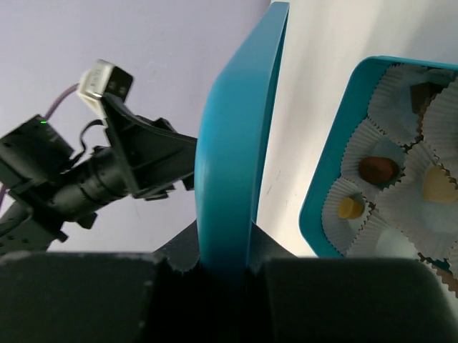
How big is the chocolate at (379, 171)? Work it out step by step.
Physical size ≈ 3.5 cm
Edge pixels: (358, 171), (398, 171)
Size in the image = 398 − 358 = 40 px
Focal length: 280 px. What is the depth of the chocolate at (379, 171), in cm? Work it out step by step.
Depth = focal length × physical size / size in the image = 280 × 3.5 / 40 = 24.5 cm
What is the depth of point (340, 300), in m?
0.03
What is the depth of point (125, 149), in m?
0.25
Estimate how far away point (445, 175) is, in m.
0.19
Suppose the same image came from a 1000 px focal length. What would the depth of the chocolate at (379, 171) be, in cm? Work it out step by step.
Depth = focal length × physical size / size in the image = 1000 × 3.5 / 40 = 87.5 cm
